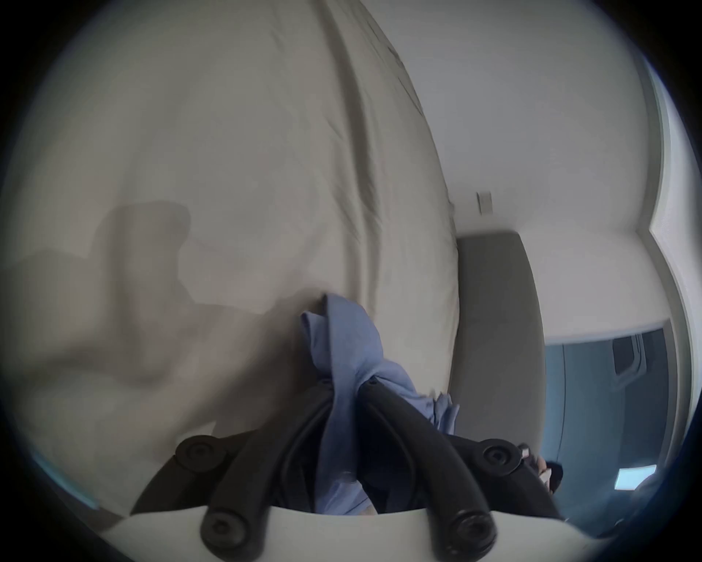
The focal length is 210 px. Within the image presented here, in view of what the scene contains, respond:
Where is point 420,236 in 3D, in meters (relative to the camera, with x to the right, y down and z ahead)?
(0.165, -0.109, 0.470)

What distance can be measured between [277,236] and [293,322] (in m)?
0.07

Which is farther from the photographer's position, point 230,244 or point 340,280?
point 340,280

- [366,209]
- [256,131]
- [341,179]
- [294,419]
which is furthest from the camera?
[366,209]

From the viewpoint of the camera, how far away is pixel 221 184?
107 millimetres

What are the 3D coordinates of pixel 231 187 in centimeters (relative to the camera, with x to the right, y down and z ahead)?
(-7.9, -6.3, 11.4)

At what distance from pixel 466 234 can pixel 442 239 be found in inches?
34.26

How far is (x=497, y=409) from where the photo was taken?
652mm

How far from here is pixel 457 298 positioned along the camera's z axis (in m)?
1.09

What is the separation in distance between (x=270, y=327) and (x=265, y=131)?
15.5 cm

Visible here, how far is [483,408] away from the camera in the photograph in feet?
2.28

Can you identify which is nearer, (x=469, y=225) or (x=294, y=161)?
(x=294, y=161)

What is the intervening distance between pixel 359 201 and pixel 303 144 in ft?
0.32

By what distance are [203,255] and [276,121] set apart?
0.13 m

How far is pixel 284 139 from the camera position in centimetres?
14.9

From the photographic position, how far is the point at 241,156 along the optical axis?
0.12 m

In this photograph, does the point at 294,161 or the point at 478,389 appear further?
the point at 478,389

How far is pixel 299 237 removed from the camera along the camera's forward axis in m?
0.17

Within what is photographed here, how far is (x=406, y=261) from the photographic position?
0.37 meters

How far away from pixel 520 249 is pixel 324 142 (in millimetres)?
1484

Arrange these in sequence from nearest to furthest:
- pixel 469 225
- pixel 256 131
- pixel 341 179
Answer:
pixel 256 131
pixel 341 179
pixel 469 225

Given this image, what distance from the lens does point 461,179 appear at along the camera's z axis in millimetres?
1129

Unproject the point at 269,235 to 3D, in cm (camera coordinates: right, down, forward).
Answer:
(-5.9, -3.3, 14.1)
